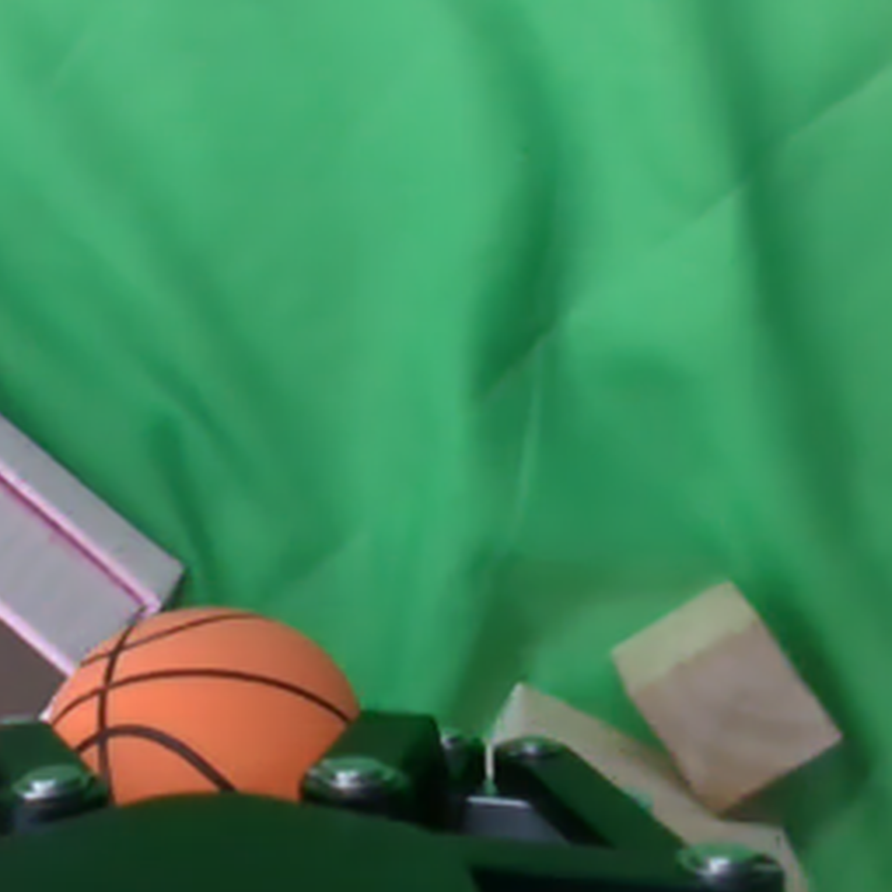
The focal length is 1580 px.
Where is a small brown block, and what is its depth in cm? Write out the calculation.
Position in the image: (736, 718)
Edges: (662, 738), (785, 657)
Size in pixels = √((785 − 662)² + (738 − 657)²) = 147 px
True size ≈ 3.0 cm
Distance = focal length × true size / size in pixels = 1580 × 3.0 / 147 = 32.2 cm
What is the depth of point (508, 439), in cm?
34.7
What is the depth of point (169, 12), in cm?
35.2
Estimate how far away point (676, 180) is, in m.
0.34
